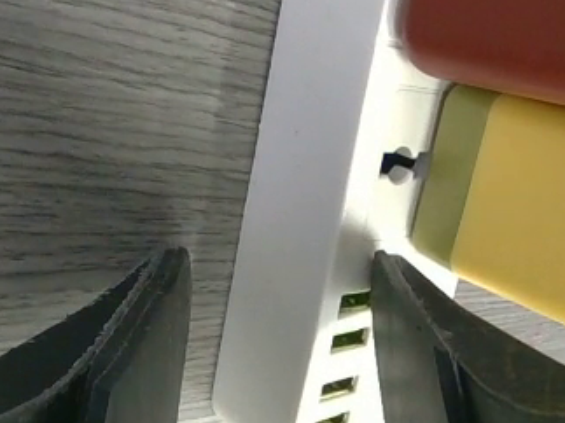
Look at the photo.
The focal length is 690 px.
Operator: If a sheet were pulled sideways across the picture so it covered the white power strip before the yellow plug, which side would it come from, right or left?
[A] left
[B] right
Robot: A
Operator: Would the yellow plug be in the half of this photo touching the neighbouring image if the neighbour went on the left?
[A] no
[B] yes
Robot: A
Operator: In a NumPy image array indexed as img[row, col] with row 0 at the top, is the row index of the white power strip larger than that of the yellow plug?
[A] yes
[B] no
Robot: A
